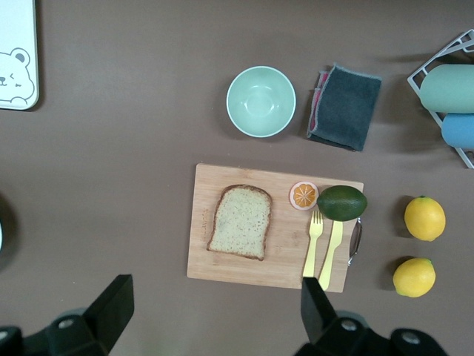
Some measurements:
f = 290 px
The way the pale green bowl at pixel [261, 94] must go, vertically in the frame, to land at the orange slice is down.
Side of the gripper the orange slice is on (as seen in the image): right
Horizontal side of the pale green bowl at pixel [261, 94] where the fingertips appear: left
